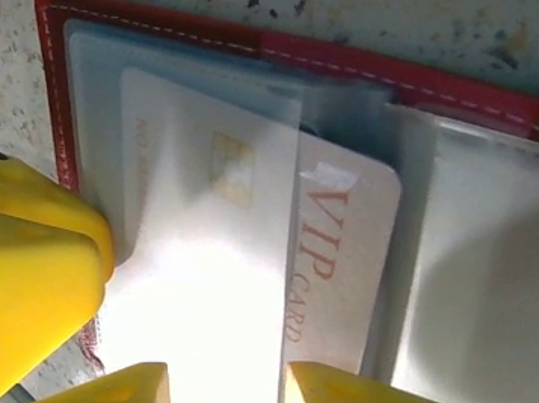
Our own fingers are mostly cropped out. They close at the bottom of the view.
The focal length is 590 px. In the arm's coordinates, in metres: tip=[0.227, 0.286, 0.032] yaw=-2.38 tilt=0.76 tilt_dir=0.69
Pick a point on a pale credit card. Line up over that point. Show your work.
Pale credit card: pixel (197, 302)
Going straight down, the gripper lands at: (278, 350)
Error right in the picture ≈ -0.020 m
Error up in the picture ≈ 0.000 m
Picture right, in the arm's axes = (cos(yaw), sin(yaw)) = (cos(-2.38), sin(-2.38)) = (-0.724, -0.690)
Picture up, in the arm's axes = (-sin(yaw), cos(yaw)) = (0.690, -0.724)
Move = error right × picture right + error up × picture up = -0.020 × (-0.724, -0.690) + 0.000 × (0.690, -0.724) = (0.014, 0.014) m
New position = tip + move = (0.227, 0.286) + (0.014, 0.014) = (0.241, 0.300) m
Length of the move = √(0.014² + 0.014²) = 0.01980 m
Lined up before moving (within 0.02 m)? 0.01980 < 0.02, so yes
